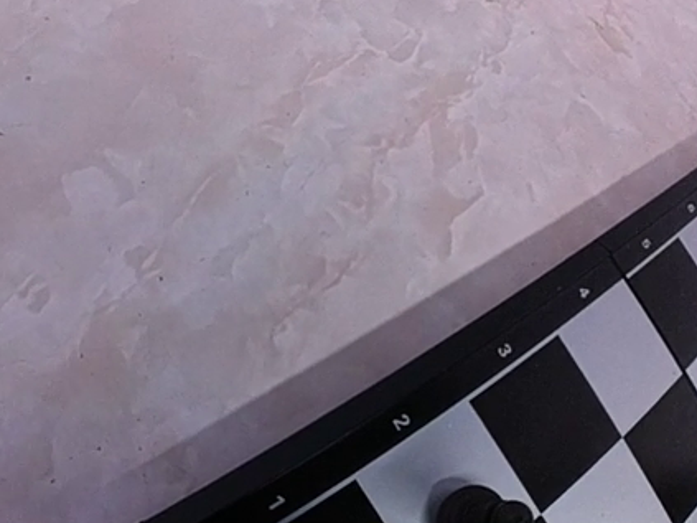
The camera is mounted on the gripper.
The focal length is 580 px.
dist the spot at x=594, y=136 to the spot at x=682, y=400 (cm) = 10.1
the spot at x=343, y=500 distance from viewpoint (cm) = 11.0
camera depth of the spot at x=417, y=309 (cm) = 15.1
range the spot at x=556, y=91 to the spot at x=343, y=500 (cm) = 16.4
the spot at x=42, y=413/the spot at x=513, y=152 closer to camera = spot at x=42, y=413
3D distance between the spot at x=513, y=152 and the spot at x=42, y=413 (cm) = 15.6
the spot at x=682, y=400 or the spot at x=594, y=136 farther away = spot at x=594, y=136
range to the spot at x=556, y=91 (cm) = 20.1
